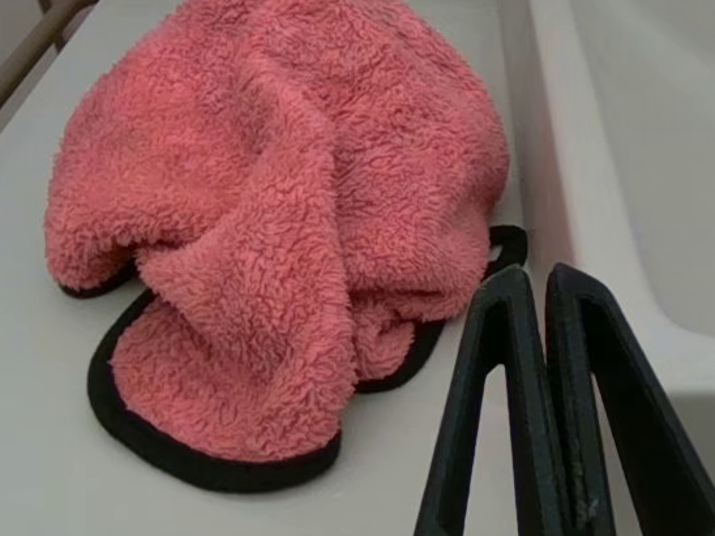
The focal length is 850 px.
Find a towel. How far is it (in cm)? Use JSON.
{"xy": [279, 172], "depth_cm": 21.4}
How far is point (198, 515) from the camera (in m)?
0.213
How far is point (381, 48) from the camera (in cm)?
24.5
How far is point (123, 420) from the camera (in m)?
0.231
